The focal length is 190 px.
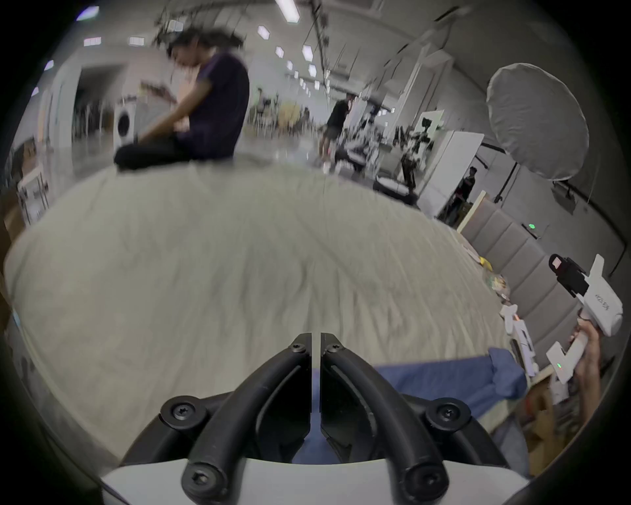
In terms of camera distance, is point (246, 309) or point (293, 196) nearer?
point (246, 309)

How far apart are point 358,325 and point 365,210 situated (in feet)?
1.492

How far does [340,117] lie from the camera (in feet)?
10.645

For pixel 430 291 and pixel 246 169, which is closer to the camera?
pixel 430 291

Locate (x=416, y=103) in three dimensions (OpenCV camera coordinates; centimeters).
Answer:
(298.6, -445.0, 385.1)

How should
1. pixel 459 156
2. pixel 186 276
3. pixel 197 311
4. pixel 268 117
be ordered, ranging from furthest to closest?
pixel 268 117 → pixel 459 156 → pixel 186 276 → pixel 197 311

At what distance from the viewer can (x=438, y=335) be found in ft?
0.995

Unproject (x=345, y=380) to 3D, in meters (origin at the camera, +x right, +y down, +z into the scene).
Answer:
(0.013, 0.054, 0.067)

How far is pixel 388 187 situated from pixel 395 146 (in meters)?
1.798

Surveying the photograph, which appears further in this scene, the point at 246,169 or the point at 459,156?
the point at 459,156

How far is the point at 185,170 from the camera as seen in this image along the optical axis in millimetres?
436

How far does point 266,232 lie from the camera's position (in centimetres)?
34.9

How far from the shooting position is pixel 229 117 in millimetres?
554

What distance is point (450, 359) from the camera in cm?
26.5

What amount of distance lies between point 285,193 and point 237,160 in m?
0.291

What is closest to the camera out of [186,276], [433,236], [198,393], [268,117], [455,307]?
[198,393]

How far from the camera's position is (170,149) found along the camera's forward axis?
0.464 meters

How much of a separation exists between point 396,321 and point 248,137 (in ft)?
13.729

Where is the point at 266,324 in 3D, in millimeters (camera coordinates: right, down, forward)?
(-61, 88, 216)

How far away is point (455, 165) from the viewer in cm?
236.9

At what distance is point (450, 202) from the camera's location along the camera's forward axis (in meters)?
2.384

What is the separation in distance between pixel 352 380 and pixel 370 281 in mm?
297

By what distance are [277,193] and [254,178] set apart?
0.106 meters
